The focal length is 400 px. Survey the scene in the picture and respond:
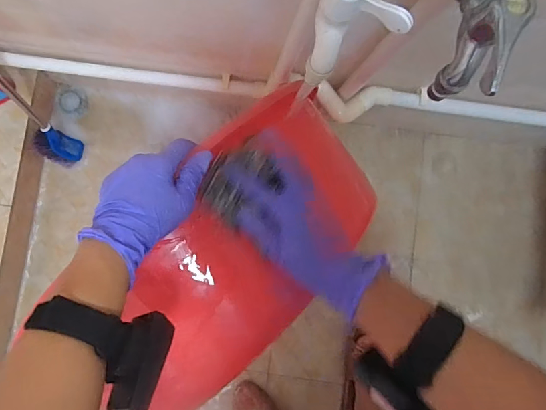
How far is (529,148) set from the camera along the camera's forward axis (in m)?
0.985

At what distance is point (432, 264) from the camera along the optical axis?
0.974 meters

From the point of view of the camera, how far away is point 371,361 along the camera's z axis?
366 millimetres

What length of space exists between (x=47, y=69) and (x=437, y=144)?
858 mm

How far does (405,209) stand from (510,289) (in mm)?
280

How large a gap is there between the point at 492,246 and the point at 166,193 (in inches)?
35.09

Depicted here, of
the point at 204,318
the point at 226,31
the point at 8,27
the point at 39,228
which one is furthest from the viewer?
the point at 39,228

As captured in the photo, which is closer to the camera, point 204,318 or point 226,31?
point 204,318

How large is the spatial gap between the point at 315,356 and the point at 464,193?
0.502m

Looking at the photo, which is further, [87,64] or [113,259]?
[87,64]

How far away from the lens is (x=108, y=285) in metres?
0.285

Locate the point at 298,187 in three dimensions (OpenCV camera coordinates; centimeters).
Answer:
(2.3, -1.9, 40.8)

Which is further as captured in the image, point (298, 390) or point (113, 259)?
point (298, 390)

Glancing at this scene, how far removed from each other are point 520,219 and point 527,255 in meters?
0.081

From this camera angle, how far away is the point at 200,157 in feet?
1.204

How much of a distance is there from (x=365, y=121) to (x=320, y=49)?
0.662 m

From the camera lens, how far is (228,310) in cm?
40.6

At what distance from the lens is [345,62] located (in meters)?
0.654

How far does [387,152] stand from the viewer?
966mm

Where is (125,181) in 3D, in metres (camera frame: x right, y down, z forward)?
(-0.131, -0.021, 0.342)

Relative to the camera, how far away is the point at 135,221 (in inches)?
12.74

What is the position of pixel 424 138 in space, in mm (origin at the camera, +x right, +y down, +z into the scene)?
(340, -157, 971)

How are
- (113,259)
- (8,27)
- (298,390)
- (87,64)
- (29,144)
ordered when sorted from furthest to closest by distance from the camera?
(298,390), (29,144), (87,64), (8,27), (113,259)
